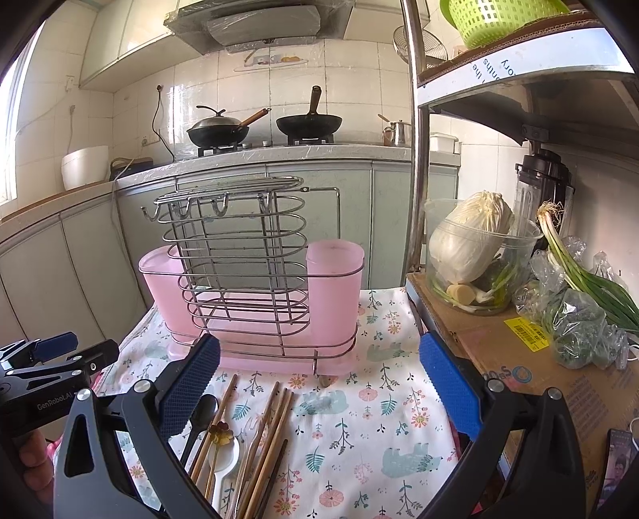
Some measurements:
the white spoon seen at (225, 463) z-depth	17.7 centimetres
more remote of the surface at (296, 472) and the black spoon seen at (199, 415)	The black spoon seen at (199, 415)
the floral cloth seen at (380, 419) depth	23.1 centimetres
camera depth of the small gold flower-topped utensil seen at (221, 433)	20.5 centimetres
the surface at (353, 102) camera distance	121.8 centimetres
